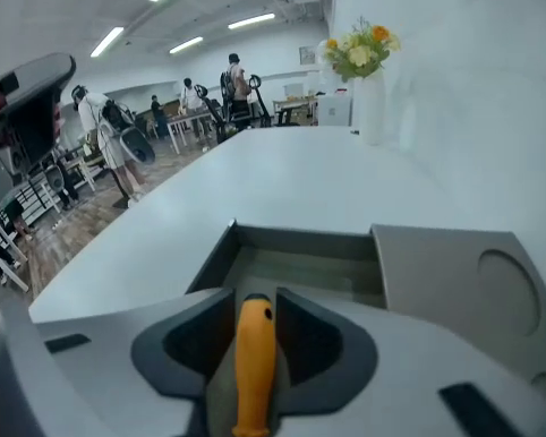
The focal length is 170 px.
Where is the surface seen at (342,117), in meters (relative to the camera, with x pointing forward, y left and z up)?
(1.315, -0.631, 0.877)

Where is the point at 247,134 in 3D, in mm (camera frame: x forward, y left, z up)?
(671, 105, 360)

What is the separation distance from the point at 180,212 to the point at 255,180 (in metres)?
0.151

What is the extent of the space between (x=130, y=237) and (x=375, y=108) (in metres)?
0.608

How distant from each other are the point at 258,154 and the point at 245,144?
0.452 ft

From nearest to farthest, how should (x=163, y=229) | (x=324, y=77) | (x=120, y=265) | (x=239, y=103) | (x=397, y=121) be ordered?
(x=120, y=265) < (x=163, y=229) < (x=397, y=121) < (x=324, y=77) < (x=239, y=103)

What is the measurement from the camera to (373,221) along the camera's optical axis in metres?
0.207

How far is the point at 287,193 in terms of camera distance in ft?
0.909

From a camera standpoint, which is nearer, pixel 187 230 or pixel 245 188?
pixel 187 230

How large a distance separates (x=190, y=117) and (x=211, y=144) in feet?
2.548

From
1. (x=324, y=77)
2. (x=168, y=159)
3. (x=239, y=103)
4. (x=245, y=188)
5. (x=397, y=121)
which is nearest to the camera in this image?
(x=245, y=188)

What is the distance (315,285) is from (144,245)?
9.20 inches

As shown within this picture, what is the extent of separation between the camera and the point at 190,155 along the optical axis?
3.093 meters

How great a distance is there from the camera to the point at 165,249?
0.660 ft

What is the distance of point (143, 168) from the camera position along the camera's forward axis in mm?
2925

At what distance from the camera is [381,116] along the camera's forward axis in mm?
373

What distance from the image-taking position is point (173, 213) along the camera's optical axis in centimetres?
26.3

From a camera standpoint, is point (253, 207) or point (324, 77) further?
point (324, 77)

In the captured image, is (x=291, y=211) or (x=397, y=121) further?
(x=397, y=121)

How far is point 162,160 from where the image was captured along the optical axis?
123.08 inches

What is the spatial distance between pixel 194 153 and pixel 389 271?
3.781 m

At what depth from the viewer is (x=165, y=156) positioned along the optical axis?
3.294m

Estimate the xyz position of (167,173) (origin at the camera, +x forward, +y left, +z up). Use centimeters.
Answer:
(248.8, 177.3, 73.6)
